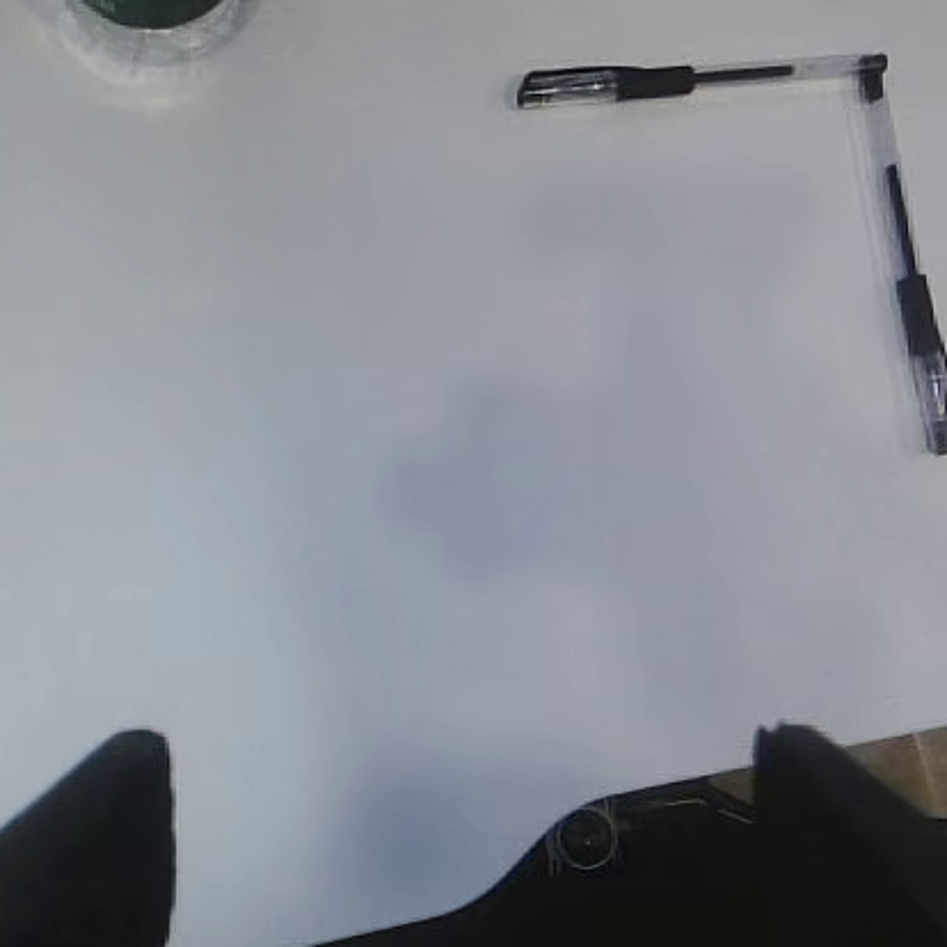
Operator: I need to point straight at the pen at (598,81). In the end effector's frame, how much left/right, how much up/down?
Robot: 5.1 cm to the right; 7.1 cm up
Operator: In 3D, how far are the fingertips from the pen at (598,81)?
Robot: roughly 34.9 cm
